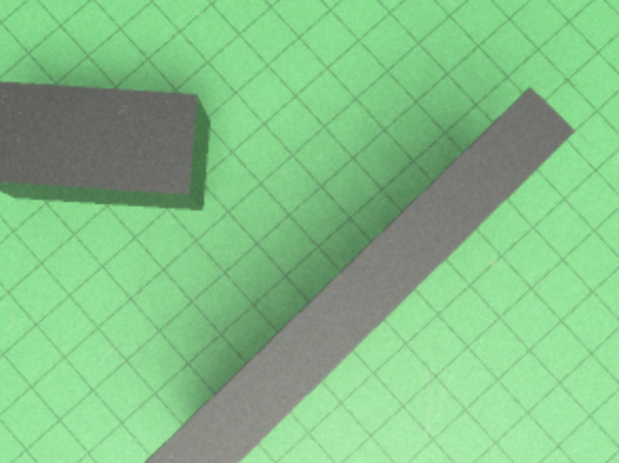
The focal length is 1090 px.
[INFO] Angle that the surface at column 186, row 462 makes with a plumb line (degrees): 90
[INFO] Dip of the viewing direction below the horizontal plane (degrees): 84
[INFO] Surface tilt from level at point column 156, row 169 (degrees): 0
